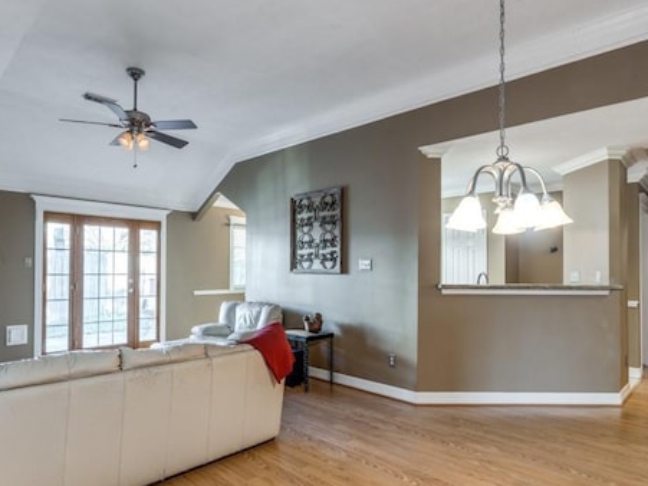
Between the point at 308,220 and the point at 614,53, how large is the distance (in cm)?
322

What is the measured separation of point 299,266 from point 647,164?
3.92 metres

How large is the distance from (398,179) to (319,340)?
6.03 feet

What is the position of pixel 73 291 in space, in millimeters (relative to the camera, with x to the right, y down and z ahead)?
(-3342, 643, 6072)

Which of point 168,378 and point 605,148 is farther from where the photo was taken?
point 605,148

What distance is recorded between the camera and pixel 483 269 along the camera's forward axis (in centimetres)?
670

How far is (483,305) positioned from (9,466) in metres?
3.70

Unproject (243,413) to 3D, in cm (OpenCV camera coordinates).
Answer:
(-53, 113, 302)

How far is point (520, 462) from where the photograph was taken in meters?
2.98

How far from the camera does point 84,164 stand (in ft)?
19.0

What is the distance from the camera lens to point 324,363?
5.14 m

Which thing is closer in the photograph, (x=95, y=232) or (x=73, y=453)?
(x=73, y=453)

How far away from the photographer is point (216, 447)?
9.43 ft

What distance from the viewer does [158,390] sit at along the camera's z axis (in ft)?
8.38

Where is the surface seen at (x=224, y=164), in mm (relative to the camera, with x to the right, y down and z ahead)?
(-1433, -1130, 6593)

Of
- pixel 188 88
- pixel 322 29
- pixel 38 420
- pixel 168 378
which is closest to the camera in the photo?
pixel 38 420

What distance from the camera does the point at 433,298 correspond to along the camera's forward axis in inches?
169

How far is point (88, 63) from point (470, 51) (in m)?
3.08

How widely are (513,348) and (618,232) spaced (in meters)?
1.59

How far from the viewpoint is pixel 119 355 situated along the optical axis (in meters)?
2.47

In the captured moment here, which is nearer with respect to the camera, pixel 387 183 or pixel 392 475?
pixel 392 475

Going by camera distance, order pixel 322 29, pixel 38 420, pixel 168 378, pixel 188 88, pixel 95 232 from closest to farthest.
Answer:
1. pixel 38 420
2. pixel 168 378
3. pixel 322 29
4. pixel 188 88
5. pixel 95 232

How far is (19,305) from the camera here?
5.57 meters
